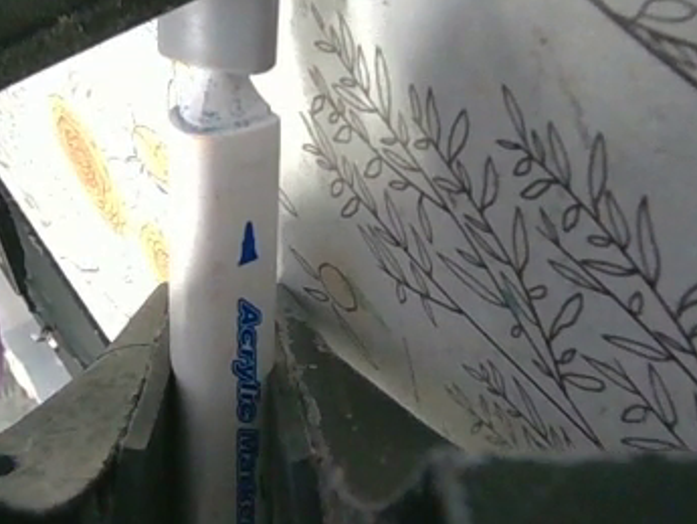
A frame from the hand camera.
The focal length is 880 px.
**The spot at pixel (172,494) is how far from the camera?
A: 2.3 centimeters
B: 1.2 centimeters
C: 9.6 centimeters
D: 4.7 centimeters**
C

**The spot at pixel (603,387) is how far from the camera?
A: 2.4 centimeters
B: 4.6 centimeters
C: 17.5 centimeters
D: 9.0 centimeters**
D

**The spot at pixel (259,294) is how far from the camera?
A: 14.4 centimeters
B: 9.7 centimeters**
B

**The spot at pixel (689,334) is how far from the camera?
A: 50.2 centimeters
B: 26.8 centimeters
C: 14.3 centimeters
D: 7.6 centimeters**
D

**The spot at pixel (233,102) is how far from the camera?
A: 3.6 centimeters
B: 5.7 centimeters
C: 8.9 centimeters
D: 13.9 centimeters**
C

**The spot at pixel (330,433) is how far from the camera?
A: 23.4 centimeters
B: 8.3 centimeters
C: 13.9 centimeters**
B

